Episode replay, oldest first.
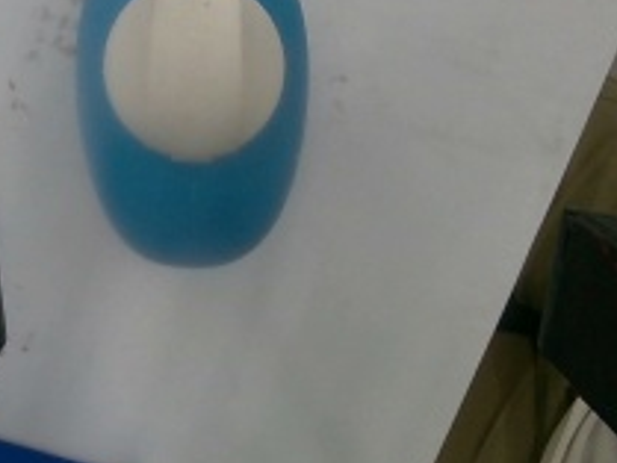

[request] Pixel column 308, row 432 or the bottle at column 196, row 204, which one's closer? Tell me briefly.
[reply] The bottle at column 196, row 204, I think.
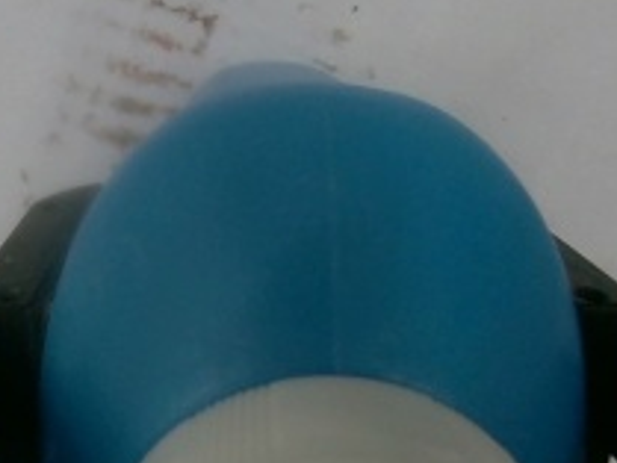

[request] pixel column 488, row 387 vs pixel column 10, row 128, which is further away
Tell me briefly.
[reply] Pixel column 10, row 128.
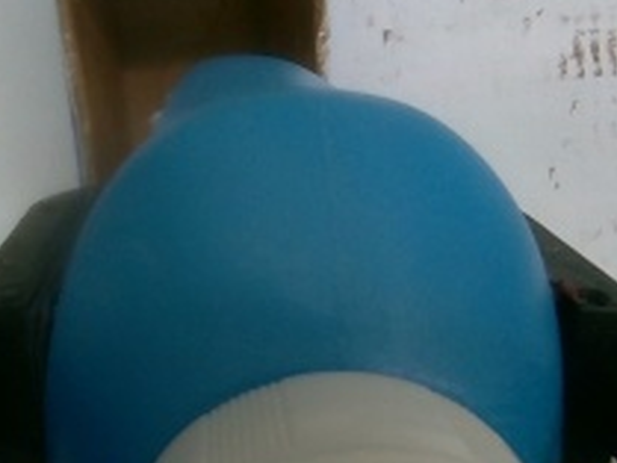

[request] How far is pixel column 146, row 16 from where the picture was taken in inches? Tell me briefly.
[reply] Its depth is about 14.7 inches.
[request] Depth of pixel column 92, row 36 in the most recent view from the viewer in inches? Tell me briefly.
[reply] Maybe 10.9 inches.
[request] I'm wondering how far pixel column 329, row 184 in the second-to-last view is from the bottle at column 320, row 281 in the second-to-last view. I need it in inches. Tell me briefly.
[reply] Straight line: 0.5 inches.
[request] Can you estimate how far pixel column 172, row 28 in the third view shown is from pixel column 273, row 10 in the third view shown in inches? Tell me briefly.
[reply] Around 3.2 inches.
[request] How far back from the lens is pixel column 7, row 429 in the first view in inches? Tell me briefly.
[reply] It's 13.3 inches away.
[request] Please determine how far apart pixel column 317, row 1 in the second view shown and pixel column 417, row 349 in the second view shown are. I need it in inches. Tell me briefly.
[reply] roughly 6.2 inches
